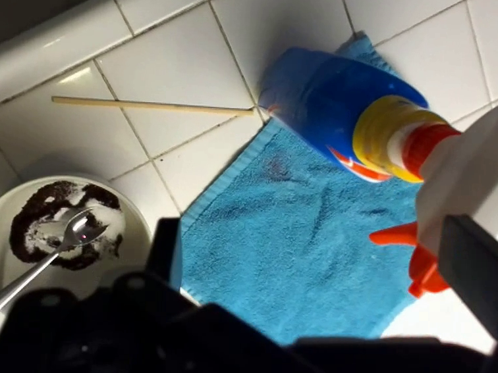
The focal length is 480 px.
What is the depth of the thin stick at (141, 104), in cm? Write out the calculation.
Physical size ~ 18.6 cm
Endpoints: (51, 99), (255, 112)
Apparent size = sqrt((255 - 51)**2 + (112 - 99)**2) = 204 px
Distance from the camera = focal length * physical size / apparent size = 480 * 18.6 / 204 = 43.8 cm
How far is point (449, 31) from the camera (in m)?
0.467
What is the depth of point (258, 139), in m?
0.470
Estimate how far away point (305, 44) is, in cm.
44.8
